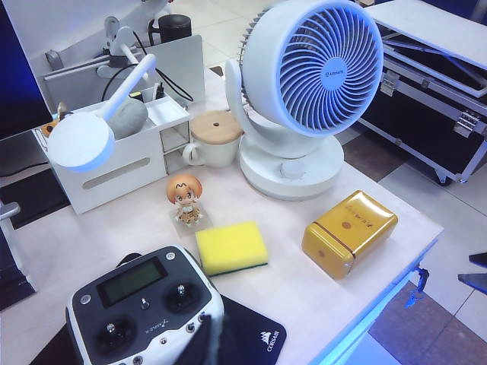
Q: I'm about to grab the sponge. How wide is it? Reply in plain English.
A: The sponge has a width of 99mm.
